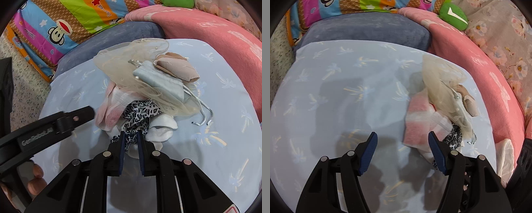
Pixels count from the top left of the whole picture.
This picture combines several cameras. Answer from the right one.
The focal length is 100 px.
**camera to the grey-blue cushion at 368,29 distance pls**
12.4 inches

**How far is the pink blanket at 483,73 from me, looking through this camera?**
12.6 inches

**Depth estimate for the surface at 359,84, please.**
6.7 inches

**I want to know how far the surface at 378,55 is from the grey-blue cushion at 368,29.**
9.5 inches

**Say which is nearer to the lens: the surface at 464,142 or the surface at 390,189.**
The surface at 390,189

